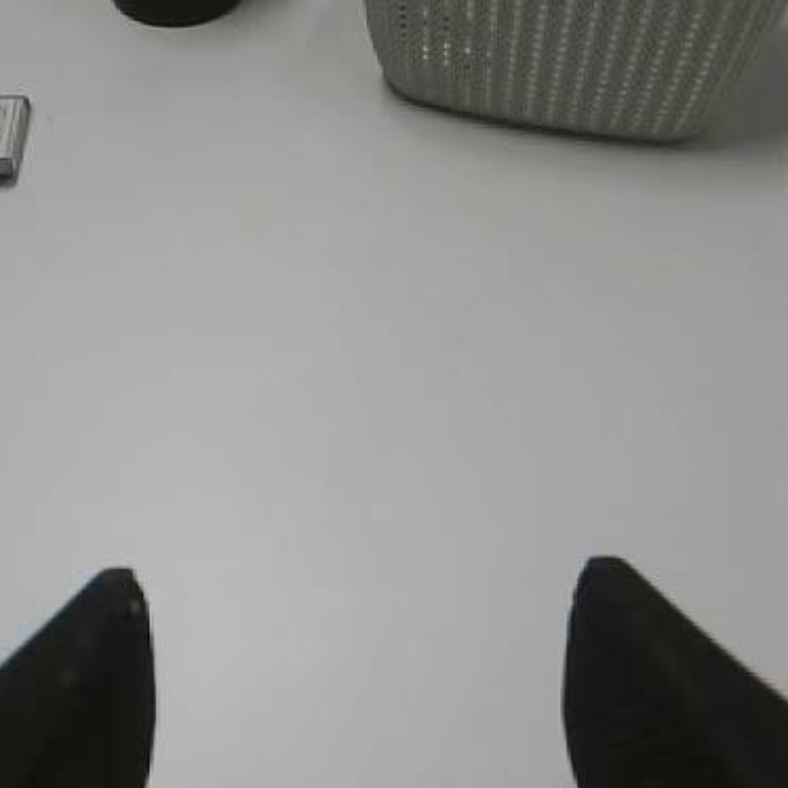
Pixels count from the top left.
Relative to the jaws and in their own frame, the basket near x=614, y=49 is 11.8 cm to the right, 3.6 cm up and 39.2 cm forward.
